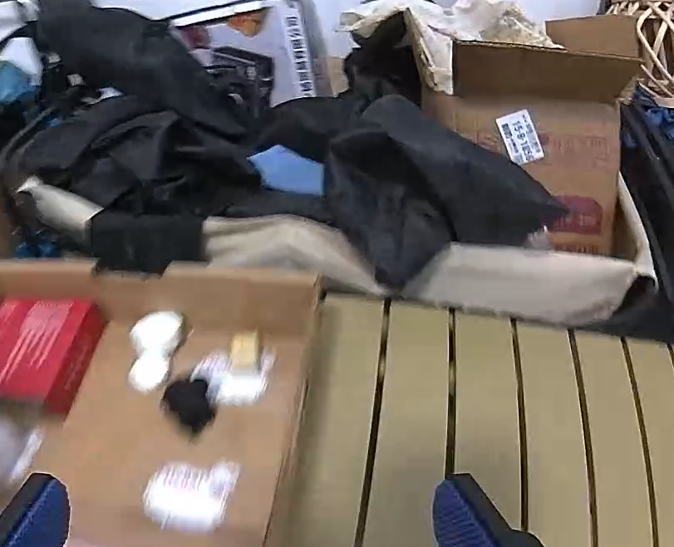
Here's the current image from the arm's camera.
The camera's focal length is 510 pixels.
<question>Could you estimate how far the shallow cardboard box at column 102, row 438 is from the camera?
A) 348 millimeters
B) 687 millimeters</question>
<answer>A</answer>
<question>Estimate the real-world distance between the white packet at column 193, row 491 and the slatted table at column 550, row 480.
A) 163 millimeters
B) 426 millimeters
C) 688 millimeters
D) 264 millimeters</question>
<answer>D</answer>
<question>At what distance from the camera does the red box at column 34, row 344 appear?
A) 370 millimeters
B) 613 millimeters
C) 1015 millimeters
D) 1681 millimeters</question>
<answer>A</answer>
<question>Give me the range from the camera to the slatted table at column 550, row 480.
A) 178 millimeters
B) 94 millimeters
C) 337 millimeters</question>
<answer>C</answer>
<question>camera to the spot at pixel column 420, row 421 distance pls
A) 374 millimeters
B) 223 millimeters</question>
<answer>A</answer>
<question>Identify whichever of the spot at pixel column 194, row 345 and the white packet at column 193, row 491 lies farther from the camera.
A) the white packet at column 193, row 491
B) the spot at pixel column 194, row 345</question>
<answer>B</answer>
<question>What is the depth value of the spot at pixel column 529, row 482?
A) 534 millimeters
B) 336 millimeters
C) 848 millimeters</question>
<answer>B</answer>
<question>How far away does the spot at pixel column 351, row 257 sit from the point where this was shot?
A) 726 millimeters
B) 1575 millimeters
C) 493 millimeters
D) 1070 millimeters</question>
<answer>C</answer>
